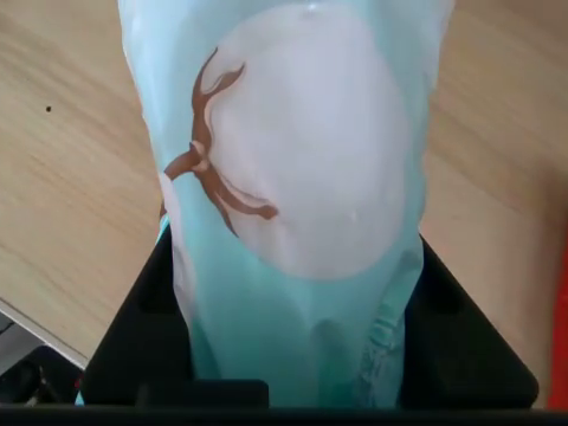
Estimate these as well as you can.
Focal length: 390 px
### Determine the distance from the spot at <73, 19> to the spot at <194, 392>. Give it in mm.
267 mm.

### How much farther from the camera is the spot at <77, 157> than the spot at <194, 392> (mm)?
158 mm.

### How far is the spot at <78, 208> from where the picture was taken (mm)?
213 mm.

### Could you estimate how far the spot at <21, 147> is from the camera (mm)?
214 mm.

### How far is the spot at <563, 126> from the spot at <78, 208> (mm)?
354 mm.

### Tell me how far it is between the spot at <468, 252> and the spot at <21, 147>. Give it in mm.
287 mm.

